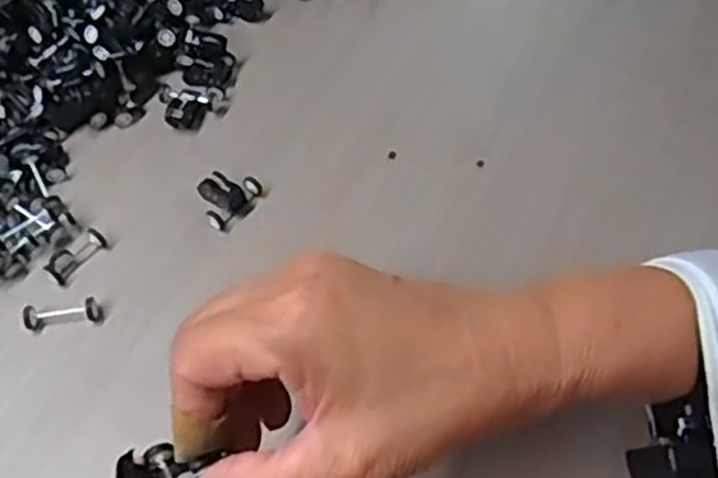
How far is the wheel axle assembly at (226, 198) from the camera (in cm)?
40.6
